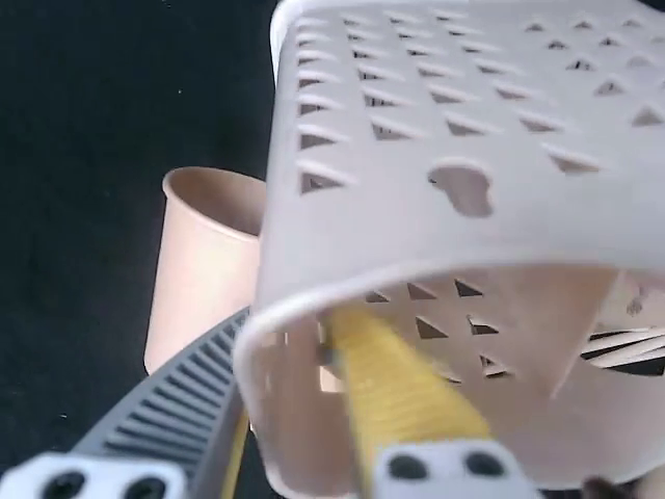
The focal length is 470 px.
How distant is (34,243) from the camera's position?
0.242m

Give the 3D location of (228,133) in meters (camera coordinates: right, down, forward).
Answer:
(-0.045, -0.053, 0.228)

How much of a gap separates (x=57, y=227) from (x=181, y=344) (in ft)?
0.332

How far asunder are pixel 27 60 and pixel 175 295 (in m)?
0.136

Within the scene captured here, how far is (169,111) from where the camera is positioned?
0.226m

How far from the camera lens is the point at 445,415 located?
0.288 ft

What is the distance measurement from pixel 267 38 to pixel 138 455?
0.190 meters

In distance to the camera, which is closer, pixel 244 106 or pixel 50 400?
pixel 244 106

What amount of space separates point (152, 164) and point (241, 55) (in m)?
0.068

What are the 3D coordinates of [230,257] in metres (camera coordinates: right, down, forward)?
(-0.033, 0.005, 0.175)

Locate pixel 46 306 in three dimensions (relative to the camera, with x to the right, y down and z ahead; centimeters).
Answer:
(-14.5, 3.3, 25.1)

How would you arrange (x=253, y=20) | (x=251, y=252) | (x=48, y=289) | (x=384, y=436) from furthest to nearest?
(x=48, y=289), (x=253, y=20), (x=251, y=252), (x=384, y=436)

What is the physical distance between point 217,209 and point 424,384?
123 mm

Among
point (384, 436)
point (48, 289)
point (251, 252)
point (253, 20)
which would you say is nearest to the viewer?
point (384, 436)

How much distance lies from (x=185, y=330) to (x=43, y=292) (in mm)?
107

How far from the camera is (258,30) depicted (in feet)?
0.711

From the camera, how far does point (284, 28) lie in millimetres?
208

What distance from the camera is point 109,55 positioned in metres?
0.220

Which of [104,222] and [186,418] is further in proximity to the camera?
[104,222]

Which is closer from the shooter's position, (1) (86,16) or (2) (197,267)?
(2) (197,267)

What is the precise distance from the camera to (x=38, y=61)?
221 millimetres

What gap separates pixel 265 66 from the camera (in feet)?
0.724

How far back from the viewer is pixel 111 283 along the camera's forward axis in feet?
0.812
